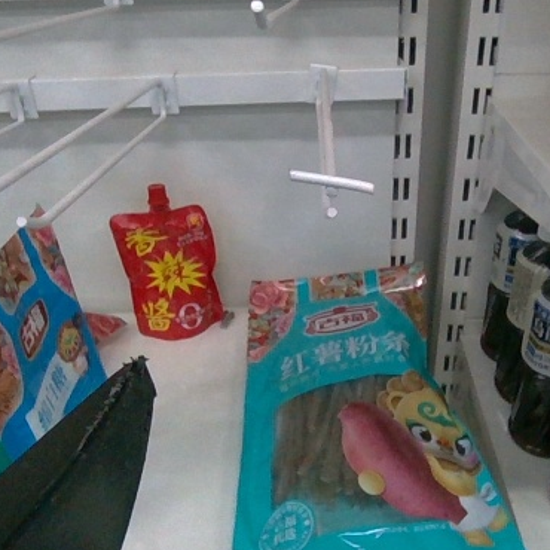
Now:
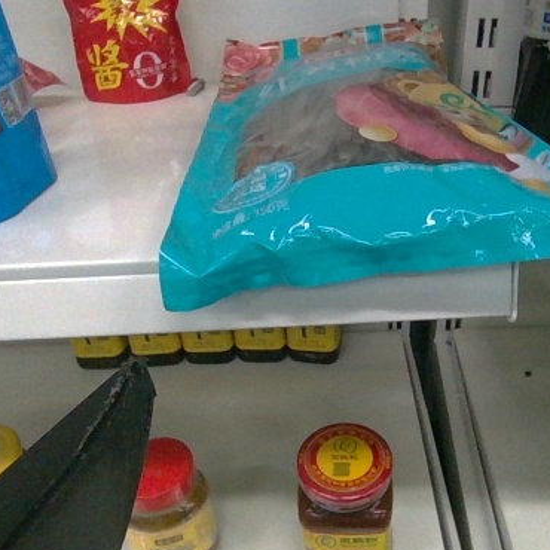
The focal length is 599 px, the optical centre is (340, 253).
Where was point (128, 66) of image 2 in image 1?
[175, 315]
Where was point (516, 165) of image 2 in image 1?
[465, 512]
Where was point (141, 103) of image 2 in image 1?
[185, 339]
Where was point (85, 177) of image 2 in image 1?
[158, 467]
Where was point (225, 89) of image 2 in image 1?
[252, 338]
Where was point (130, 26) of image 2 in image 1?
[177, 287]
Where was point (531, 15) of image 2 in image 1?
[496, 270]
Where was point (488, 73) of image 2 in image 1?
[464, 293]
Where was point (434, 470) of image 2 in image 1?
out of view
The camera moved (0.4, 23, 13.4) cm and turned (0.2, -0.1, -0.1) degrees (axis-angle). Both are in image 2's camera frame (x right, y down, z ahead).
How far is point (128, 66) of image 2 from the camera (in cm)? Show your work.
Same point in image 1: (175, 315)
Lens distortion: small
Corrected for the turn = (175, 315) rotated by (-0.2, 0.1, 0.1) degrees = (176, 317)
Shift in y = 317 − 66 = 251 px
Pixels from centre = 317 − 253 = 64 px
Depth = (focal length × move down − pixels from centre × move ahead) ÷ shift = (599 × 23 − 64 × 13.4) ÷ 251 = (13777 − 857.6) ÷ 251 = 12919.4 ÷ 251 = 51.5 cm
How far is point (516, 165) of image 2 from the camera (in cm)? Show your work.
Same point in image 1: (465, 512)
Lens distortion: small
Corrected for the turn = (465, 512) rotated by (-0.2, 0.1, 0.1) degrees = (466, 515)
Shift in y = 515 − 165 = 350 px
Pixels from centre = 515 − 253 = 262 px
Depth = (focal length × move down − pixels from centre × move ahead) ÷ shift = (599 × 23 − 262 × 13.4) ÷ 350 = (13777 − 3510.8) ÷ 350 = 10266.2 ÷ 350 = 29.3 cm
